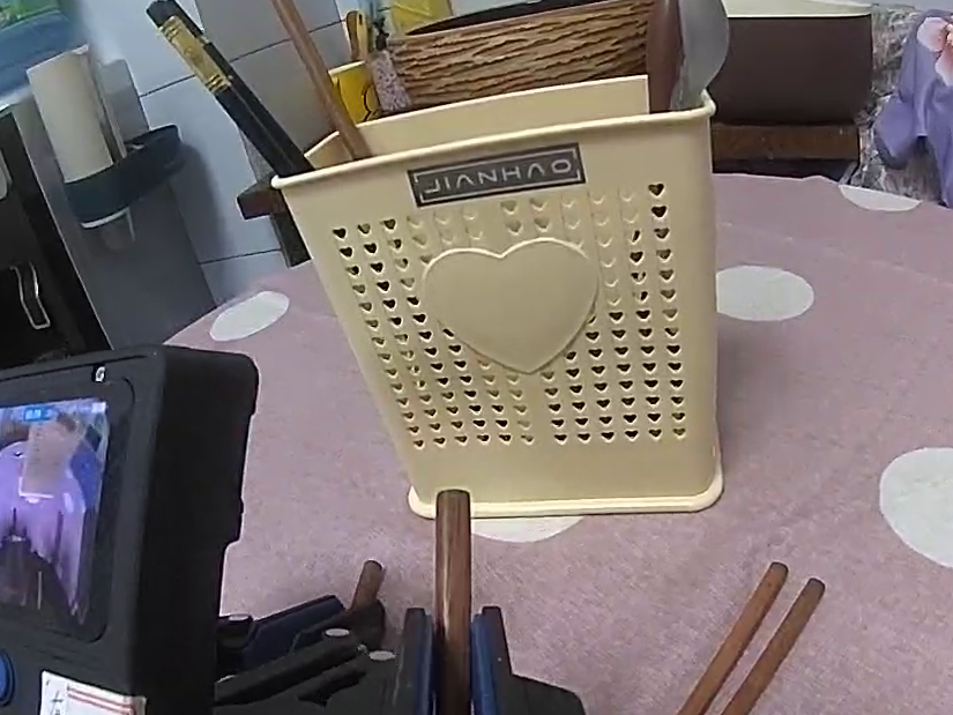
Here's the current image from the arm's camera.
[INFO] the heart width (real) (cm): 5.6
[INFO] measured depth of the heart (cm): 23.2
